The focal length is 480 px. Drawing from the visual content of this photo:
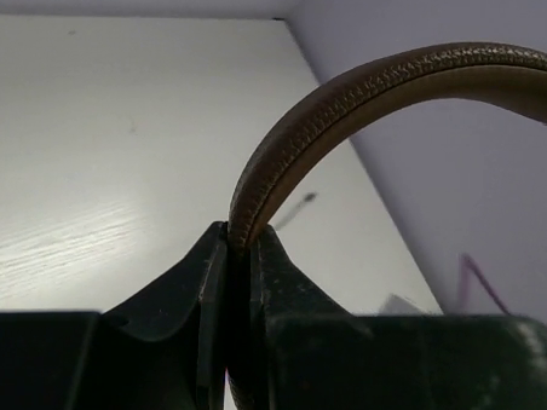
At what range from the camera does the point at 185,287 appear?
0.302 ft

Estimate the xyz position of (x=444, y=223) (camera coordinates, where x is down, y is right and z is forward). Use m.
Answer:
(0.033, 0.316, 0.885)

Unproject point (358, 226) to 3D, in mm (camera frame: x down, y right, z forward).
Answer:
(39, 155, 869)

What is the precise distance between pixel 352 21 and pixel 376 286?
1.639 ft

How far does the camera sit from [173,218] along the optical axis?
2.077 ft

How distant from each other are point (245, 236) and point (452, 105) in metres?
0.79

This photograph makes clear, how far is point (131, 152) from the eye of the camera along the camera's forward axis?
63.2cm

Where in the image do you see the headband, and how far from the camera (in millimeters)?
(414, 82), 125 millimeters

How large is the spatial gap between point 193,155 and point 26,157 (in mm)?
232

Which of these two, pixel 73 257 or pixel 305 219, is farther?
pixel 305 219

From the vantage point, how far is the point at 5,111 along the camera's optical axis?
0.55 m

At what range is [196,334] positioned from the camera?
72mm

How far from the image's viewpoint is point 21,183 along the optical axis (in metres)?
0.53

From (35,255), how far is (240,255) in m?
0.46

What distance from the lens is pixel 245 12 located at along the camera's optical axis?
0.90m

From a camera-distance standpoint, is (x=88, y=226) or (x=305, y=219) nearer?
(x=88, y=226)

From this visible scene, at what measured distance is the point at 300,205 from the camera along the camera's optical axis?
2.614 feet

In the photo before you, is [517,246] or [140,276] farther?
[517,246]
